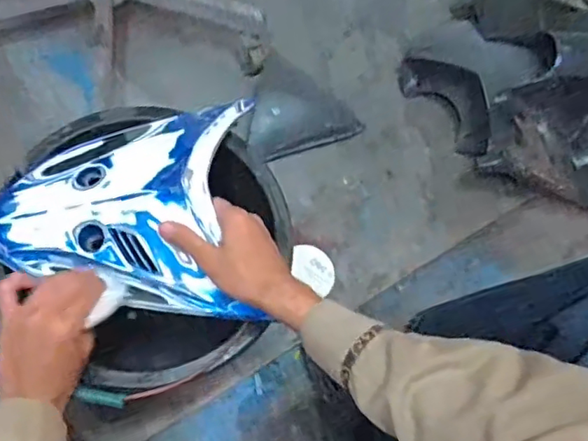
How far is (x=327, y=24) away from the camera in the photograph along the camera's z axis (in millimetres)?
1069

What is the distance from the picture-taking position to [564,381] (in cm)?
39.3

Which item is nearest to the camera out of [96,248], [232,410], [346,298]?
[96,248]

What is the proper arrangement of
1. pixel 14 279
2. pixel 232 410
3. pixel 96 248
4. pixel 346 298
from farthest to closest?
pixel 346 298
pixel 232 410
pixel 96 248
pixel 14 279

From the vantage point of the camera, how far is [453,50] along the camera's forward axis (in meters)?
1.016

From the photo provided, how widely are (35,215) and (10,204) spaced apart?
37 mm

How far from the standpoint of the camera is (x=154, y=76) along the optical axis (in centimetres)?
102.9

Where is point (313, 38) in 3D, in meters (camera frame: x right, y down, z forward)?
(0.023, -0.318, 1.083)

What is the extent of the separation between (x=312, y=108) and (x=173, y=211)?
1.443 feet

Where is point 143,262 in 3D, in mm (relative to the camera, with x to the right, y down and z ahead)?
(-155, 44, 547)

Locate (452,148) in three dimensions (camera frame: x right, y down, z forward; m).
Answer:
(0.256, -0.111, 1.012)

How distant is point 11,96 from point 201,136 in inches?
20.71

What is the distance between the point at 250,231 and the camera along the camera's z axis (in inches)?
20.77

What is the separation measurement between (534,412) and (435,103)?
726mm

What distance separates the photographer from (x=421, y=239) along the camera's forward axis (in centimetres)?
96.3

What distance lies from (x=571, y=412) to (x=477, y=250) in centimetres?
61.1

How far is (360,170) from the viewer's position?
959 millimetres

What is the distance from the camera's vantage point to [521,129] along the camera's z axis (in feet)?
3.220

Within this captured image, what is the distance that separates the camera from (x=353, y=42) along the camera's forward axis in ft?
3.490

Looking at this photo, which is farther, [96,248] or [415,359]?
[96,248]

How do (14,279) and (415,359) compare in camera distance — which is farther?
(14,279)

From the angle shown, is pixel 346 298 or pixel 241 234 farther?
pixel 346 298

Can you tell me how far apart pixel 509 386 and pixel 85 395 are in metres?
0.378
